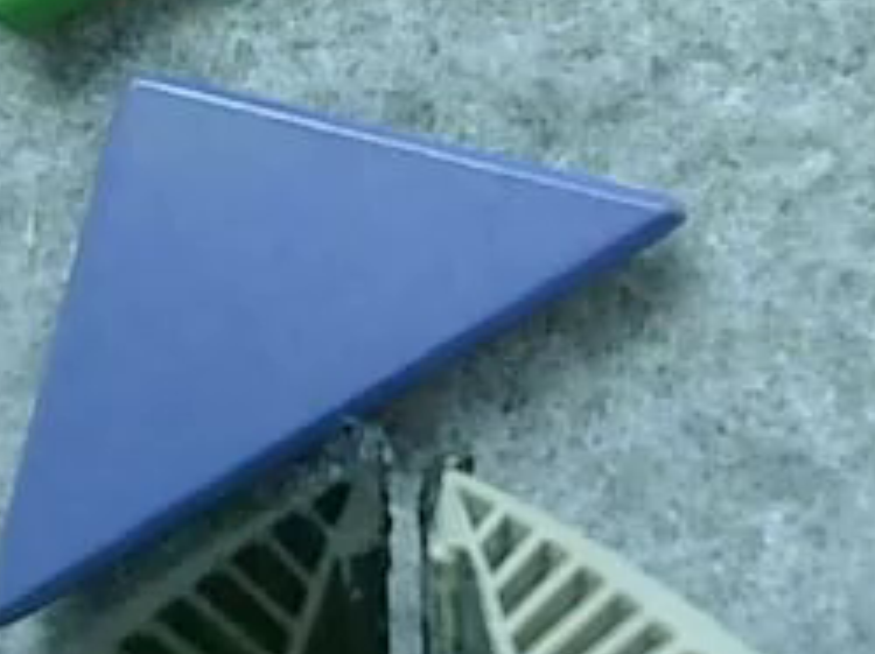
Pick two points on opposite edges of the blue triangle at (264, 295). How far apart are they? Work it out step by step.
Physical span ≈ 3.3 cm
Endpoints: (137, 79), (340, 422)
Span in pixels = sqrt((340 - 137)^2 + (422 - 79)^2) = 399 px
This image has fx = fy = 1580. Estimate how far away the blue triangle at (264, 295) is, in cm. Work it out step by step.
Depth = focal length * physical span / span in pixels = 1580 * 3.3 / 399 = 13.1 cm
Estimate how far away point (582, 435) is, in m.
0.133
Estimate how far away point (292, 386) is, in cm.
12.6
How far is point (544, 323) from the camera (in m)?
0.135
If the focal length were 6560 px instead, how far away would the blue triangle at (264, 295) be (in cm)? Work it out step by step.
Depth = focal length * physical span / span in pixels = 6560 * 3.3 / 399 = 54.3 cm
